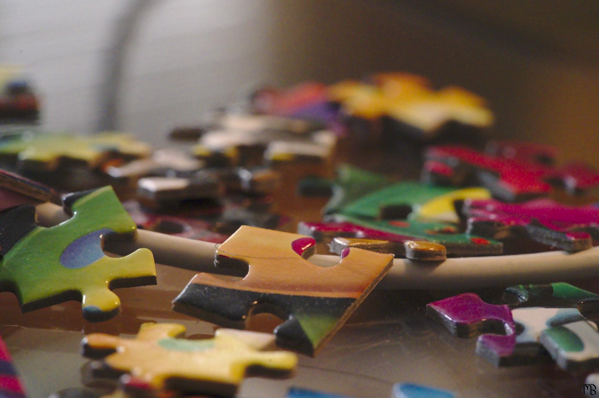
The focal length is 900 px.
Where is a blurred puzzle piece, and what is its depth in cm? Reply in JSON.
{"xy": [283, 287], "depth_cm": 9.7}
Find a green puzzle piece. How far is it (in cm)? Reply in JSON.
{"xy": [418, 216], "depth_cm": 12.6}
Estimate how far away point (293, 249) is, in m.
0.103
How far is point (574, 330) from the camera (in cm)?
9.7
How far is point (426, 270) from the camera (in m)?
0.106
